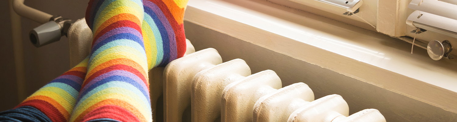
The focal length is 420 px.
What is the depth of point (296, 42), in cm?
62.3
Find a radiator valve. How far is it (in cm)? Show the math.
Pixel: (50, 31)
Opposite edges: (30, 41), (71, 20)
Apparent size = √((71 − 30)² + (41 − 20)²) = 46 px
True size ≈ 8.5 cm
Depth = focal length × true size ÷ apparent size = 420 × 8.5 ÷ 46 = 77.6 cm
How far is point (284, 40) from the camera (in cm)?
63.4
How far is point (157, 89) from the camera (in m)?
0.705
